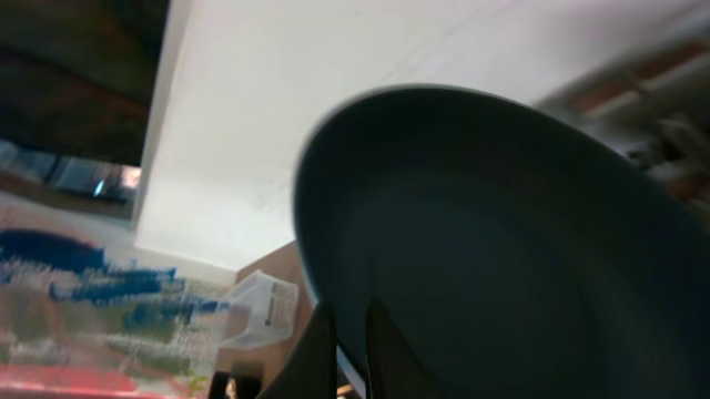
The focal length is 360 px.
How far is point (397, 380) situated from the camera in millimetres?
60

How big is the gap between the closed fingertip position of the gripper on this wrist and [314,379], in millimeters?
35

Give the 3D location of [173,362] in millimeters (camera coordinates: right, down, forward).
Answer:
(-576, 534, 1154)

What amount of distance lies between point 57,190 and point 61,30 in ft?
2.207

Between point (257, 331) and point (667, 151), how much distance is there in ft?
2.236

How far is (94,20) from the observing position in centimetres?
49.6

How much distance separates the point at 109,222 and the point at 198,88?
97.8cm

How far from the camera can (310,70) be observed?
38.5 centimetres

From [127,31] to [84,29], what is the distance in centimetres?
6.5

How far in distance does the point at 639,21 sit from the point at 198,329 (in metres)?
1.328

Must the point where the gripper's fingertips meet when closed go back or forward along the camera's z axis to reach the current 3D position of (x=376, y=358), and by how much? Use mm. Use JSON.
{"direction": "back", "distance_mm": 26}

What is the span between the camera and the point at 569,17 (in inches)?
11.52

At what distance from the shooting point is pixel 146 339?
3.732ft

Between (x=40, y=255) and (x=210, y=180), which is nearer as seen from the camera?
(x=210, y=180)

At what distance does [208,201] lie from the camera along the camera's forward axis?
76.4 centimetres

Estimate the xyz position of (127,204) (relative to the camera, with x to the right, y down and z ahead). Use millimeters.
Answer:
(-666, 20, 1059)

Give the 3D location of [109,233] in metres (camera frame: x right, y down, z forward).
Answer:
(-0.792, 0.116, 1.165)

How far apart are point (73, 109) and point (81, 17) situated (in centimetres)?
23.6

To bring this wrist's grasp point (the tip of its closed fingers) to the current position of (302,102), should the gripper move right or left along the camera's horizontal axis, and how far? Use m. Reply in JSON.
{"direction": "left", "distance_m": 0.059}

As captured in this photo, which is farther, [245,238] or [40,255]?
[40,255]

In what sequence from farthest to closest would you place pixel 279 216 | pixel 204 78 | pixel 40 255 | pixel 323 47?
1. pixel 40 255
2. pixel 279 216
3. pixel 204 78
4. pixel 323 47

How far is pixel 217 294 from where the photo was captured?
1.272 m

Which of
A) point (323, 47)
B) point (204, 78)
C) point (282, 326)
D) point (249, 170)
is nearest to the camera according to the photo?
point (323, 47)

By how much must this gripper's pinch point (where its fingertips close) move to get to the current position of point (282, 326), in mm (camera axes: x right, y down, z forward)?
(-141, 227, 636)

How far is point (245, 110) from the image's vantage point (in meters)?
0.462

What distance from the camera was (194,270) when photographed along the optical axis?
126.0 cm

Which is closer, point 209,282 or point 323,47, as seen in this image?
point 323,47
